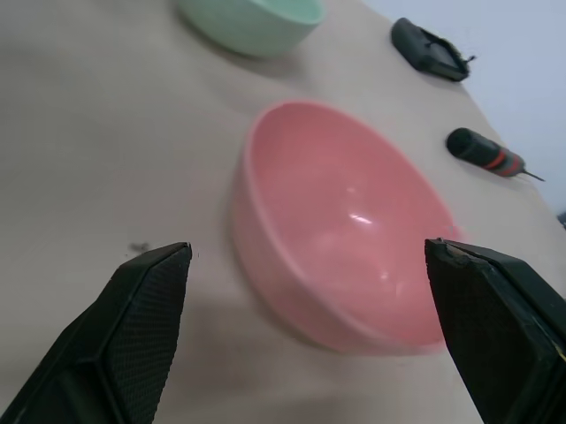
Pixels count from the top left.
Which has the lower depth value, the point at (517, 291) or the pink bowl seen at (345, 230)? point at (517, 291)
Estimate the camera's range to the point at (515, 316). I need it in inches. 2.4
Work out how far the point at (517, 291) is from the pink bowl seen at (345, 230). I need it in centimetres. 16.2
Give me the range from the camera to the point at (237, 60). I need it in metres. 0.281
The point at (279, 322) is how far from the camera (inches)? 6.7
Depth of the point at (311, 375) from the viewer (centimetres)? 16.0
